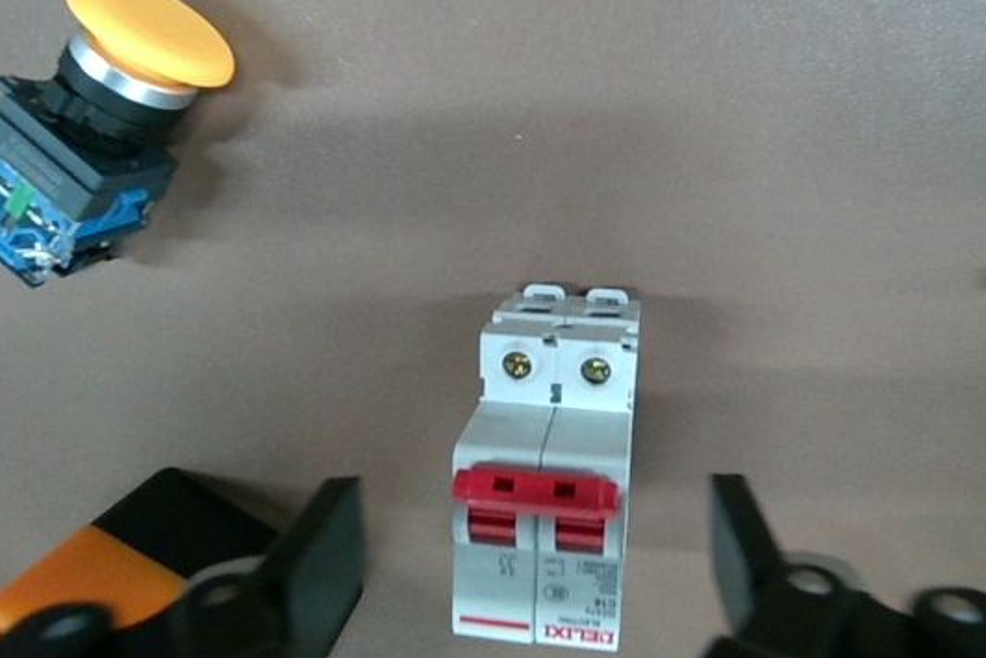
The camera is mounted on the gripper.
### Determine the lateral and vertical displacement of the end effector required to align it with the circuit breaker at (545, 486) in the gripper's own frame. Use millimetres. Use a full sentence.
The in-plane displacement between the gripper axis and the circuit breaker at (545, 486) amounts to 4 millimetres right and 16 millimetres up.

